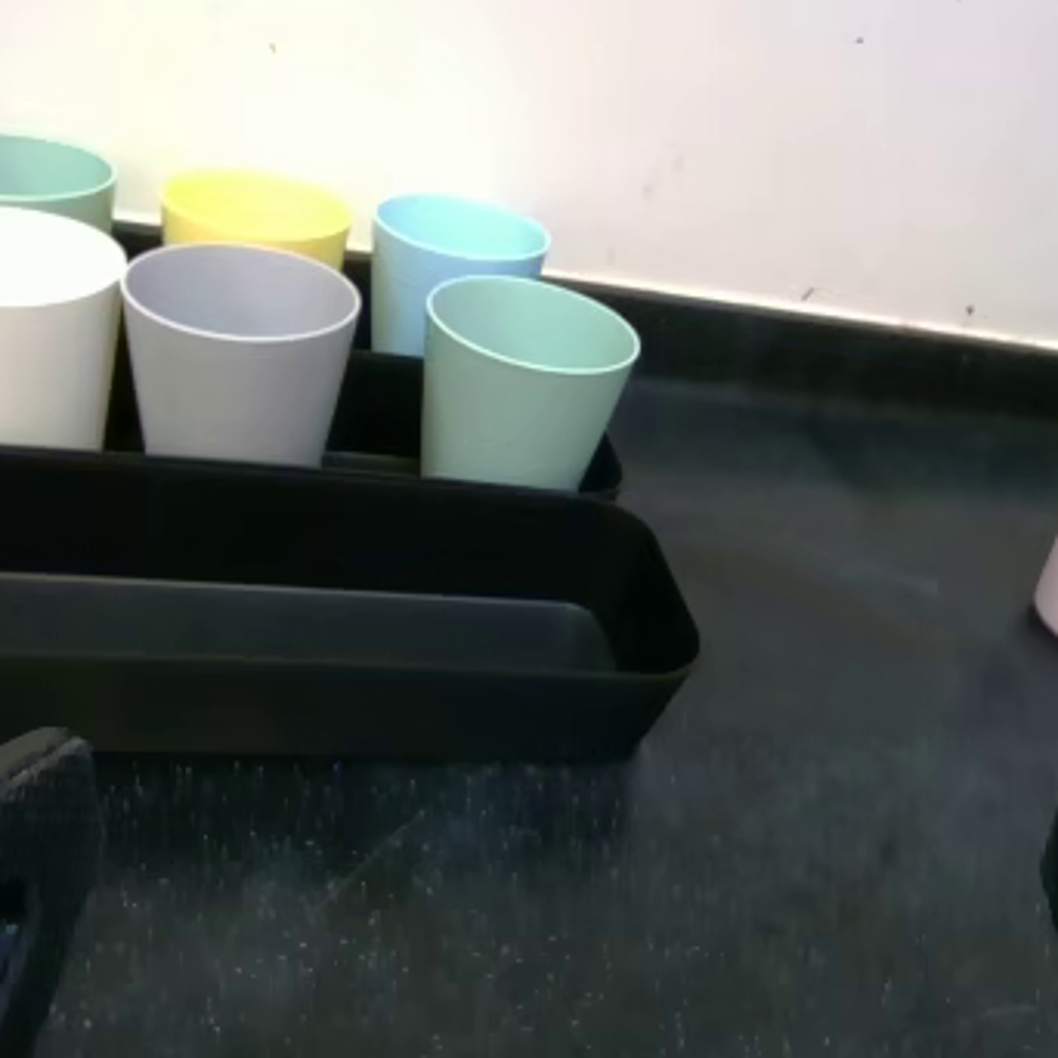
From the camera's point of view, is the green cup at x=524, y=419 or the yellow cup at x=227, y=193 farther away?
The yellow cup.
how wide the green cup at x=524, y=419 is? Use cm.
About 7.0 centimetres.
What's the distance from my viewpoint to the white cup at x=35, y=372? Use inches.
About 12.3 inches.
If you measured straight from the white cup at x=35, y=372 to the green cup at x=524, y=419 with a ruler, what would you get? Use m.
About 0.158 metres.
